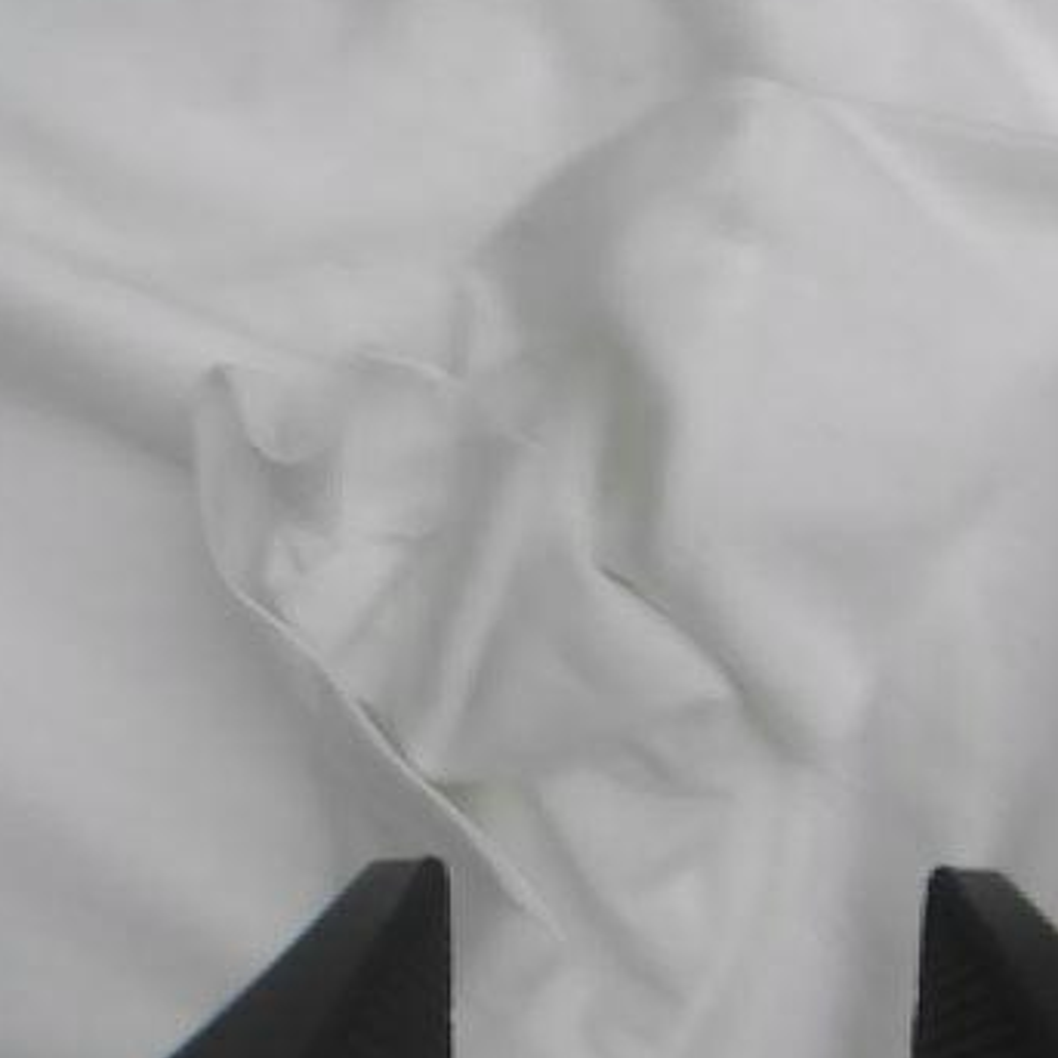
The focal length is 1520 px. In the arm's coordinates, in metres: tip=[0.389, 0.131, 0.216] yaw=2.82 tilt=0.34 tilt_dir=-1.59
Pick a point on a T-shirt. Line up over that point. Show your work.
T-shirt: at (550, 587)
Going straight down, the gripper lands at: (751, 740)
Offset right in the image ≈ -0.034 m
Offset up in the image ≈ 0.025 m
Image right, in the arm's axes = (cos(yaw), sin(yaw)) = (cos(2.82), sin(2.82)) = (-0.949, 0.316)
Image up, in the arm's axes = (-sin(yaw), cos(yaw)) = (-0.316, -0.949)
Move = offset right * image right + offset up * image up = -0.034 * (-0.949, 0.316) + 0.025 * (-0.316, -0.949) = (0.024, -0.034) m
Goal = tip + move = (0.389, 0.131) + (0.024, -0.034) = (0.413, 0.097) m
Distance to move = sqrt(0.024^2 + (-0.034)^2) = 0.042 m
Lined up already (within 0.02 m)? 0.042 >= 0.02, so no
